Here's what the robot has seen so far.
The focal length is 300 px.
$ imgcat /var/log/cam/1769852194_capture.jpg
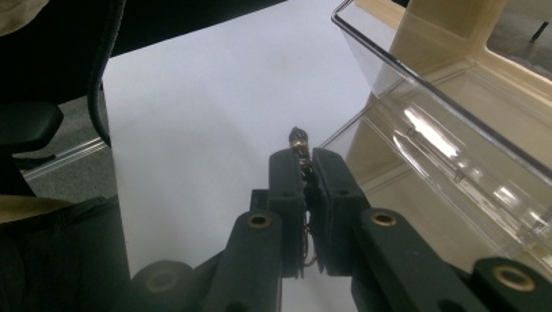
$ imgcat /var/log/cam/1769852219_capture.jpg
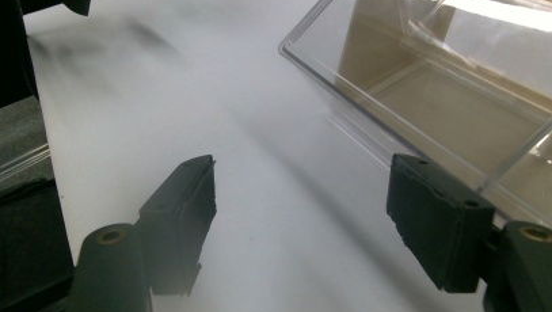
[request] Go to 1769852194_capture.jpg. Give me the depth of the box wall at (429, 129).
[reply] 0.191 m
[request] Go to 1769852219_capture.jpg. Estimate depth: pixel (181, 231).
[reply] 0.069 m
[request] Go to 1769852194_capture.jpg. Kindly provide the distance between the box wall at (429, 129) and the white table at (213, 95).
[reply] 0.335 m
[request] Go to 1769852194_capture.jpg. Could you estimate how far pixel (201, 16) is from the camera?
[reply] 1.086 m
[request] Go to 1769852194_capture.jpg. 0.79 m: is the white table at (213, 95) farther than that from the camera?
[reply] No
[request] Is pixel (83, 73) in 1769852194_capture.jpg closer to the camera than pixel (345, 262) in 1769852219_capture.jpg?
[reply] No
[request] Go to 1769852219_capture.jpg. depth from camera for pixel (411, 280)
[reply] 0.163 m
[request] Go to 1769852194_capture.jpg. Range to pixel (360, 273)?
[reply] 0.072 m
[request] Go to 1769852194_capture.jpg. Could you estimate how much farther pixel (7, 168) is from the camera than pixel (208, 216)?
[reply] 0.134 m
